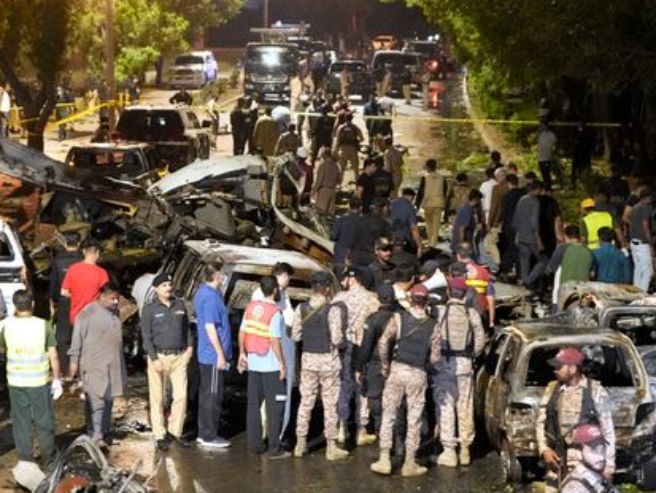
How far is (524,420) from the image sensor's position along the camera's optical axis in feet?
44.9

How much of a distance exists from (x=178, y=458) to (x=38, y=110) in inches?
935

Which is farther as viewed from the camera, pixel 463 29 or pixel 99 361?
pixel 463 29

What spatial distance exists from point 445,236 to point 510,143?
17475 millimetres

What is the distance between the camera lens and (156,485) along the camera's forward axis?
13901 millimetres

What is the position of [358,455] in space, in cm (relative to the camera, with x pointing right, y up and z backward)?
(30, -206, -1503)

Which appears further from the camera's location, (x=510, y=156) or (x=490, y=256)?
(x=510, y=156)

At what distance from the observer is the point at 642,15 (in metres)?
25.6

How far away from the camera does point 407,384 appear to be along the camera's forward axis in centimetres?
1410

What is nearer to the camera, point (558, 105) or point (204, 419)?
point (204, 419)

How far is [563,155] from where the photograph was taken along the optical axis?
37829mm

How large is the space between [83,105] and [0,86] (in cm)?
1293

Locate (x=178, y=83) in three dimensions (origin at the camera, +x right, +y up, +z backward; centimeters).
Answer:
(-611, 666, -6255)

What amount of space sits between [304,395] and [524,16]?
50.1 feet

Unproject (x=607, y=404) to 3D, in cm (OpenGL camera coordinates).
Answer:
(210, -119, -1155)

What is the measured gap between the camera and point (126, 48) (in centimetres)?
6145

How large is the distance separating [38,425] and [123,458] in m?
1.14

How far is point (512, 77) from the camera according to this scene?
33.9 metres

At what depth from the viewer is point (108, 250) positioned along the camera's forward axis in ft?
74.0

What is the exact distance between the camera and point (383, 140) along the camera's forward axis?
30406 millimetres

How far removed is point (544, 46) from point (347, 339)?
14.4 m

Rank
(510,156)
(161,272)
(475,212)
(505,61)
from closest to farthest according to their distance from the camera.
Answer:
(161,272) → (475,212) → (505,61) → (510,156)

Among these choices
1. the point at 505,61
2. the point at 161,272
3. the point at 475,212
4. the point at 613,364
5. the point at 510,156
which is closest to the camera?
the point at 613,364
